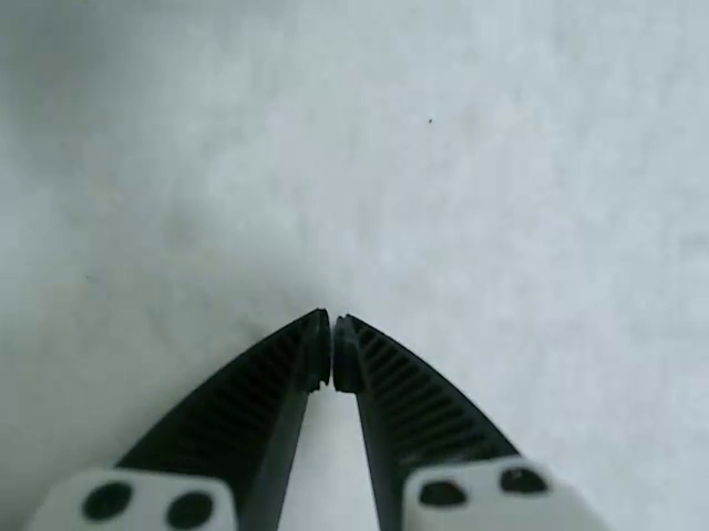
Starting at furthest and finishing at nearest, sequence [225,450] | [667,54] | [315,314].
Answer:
[667,54] > [315,314] > [225,450]

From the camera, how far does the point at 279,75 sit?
0.468 ft

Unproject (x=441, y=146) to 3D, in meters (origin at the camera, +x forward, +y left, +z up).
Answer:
(0.143, -0.022, 0.034)

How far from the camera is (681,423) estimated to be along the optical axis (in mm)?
140

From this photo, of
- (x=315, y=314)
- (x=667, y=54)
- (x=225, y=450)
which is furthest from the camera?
(x=667, y=54)

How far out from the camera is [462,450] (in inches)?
3.41

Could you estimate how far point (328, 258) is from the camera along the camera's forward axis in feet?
0.456

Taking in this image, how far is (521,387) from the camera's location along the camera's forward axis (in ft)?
0.455

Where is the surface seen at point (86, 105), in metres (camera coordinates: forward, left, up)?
(0.139, 0.078, 0.045)

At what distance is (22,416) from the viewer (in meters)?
0.132

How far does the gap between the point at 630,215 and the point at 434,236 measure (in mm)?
57

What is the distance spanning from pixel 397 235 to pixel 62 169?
0.094m

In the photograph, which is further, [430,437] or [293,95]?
[293,95]

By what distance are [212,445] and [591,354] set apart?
0.343 ft

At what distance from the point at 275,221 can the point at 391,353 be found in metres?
0.052

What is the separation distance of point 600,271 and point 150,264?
0.412ft

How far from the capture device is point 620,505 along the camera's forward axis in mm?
138

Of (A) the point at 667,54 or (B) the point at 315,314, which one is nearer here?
(B) the point at 315,314

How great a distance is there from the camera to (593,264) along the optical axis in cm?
14.2

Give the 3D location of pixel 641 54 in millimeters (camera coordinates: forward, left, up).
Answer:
(148, -81, 62)

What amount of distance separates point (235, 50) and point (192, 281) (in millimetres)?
67

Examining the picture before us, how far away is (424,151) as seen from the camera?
14.3cm
